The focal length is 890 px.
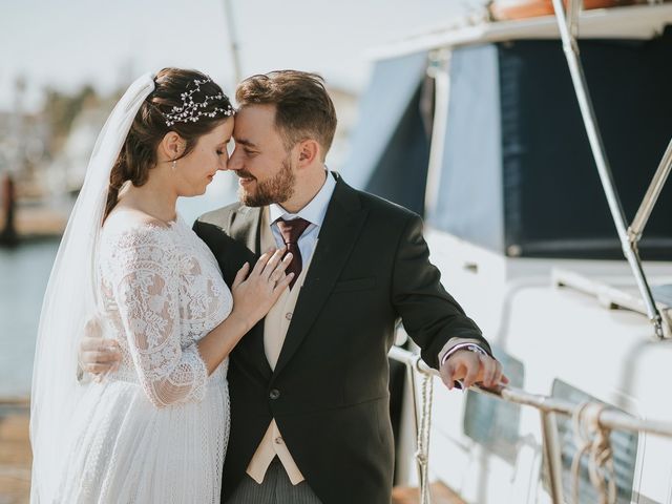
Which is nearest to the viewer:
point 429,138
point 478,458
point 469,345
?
point 469,345

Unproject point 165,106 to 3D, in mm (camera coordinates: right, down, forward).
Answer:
(-459, -391, 2396)

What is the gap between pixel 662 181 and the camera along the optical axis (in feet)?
9.48

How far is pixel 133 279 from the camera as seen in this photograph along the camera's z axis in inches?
87.7

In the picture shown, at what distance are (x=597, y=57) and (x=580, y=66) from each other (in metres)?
1.20

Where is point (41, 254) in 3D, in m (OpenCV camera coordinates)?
(-11.70, 0.10, 35.38)

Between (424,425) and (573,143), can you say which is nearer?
(424,425)

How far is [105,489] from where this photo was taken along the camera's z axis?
2.37 metres

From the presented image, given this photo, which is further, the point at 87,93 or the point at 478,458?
the point at 87,93

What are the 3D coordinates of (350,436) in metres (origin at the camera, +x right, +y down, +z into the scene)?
(0.04, 0.51, 2.46)

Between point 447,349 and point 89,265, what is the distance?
1012 millimetres

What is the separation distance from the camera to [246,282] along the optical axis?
8.00 feet

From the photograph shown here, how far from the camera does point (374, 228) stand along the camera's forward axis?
2.49 metres

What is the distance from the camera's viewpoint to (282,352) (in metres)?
2.39

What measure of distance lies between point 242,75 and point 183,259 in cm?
396

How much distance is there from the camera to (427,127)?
16.8ft

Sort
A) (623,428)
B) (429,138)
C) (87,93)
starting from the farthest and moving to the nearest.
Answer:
(87,93) > (429,138) > (623,428)

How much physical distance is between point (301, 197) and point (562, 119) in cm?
201

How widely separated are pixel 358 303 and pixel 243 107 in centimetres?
66

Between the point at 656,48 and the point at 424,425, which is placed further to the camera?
the point at 656,48

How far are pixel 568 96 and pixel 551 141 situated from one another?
24cm

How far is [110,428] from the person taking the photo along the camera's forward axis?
2383mm

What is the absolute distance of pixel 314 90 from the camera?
2.60m
